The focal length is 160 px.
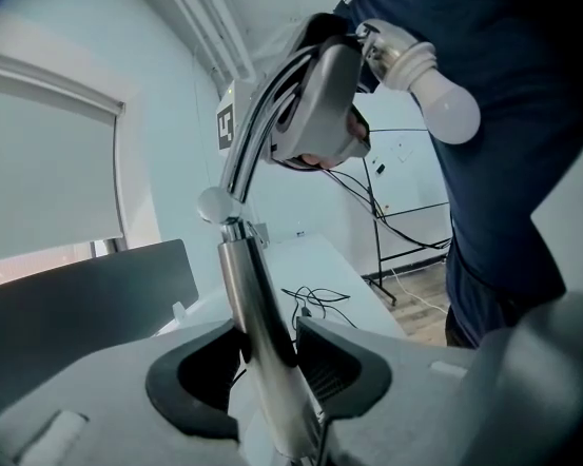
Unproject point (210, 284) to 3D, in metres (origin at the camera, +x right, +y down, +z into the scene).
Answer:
(-0.409, 0.258, 0.717)

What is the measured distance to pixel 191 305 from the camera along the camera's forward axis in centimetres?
45.8

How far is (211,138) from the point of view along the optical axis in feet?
3.604

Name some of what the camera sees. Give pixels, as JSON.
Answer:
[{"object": "bulb", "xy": [446, 96]}]

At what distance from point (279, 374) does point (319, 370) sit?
30 mm

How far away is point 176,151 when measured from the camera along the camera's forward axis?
2.130 feet

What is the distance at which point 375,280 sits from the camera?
6.216ft

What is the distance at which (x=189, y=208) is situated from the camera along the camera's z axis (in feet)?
2.260

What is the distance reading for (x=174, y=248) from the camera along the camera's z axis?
0.446 metres

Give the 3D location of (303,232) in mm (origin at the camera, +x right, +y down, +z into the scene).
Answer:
(131, -7, 1784)

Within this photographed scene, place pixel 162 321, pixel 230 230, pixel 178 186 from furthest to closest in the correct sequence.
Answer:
pixel 178 186
pixel 162 321
pixel 230 230

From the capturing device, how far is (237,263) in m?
0.087

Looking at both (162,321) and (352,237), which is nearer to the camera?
(162,321)

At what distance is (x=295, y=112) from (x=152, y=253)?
498 mm

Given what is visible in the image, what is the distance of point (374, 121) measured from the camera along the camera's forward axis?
1497 millimetres

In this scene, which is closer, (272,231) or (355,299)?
(355,299)

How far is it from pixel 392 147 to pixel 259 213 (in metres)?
1.653

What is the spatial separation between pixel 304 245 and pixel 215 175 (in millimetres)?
875
